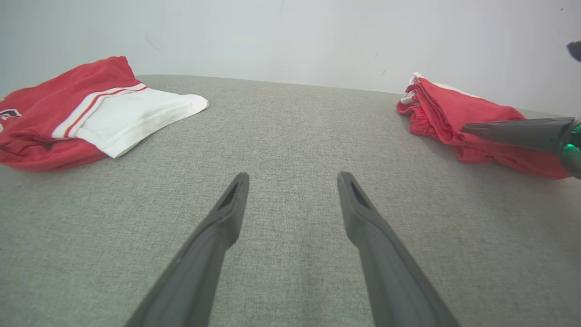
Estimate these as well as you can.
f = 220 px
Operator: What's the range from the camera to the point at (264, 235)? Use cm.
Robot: Roughly 17 cm.
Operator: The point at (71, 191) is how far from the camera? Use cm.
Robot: Its depth is about 19 cm.
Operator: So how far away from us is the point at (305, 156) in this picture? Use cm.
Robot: About 23 cm from the camera.
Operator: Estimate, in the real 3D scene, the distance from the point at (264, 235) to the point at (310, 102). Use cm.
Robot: Just about 23 cm.
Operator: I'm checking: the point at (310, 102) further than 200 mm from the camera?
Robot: Yes.
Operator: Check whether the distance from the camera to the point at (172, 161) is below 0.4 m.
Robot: Yes.
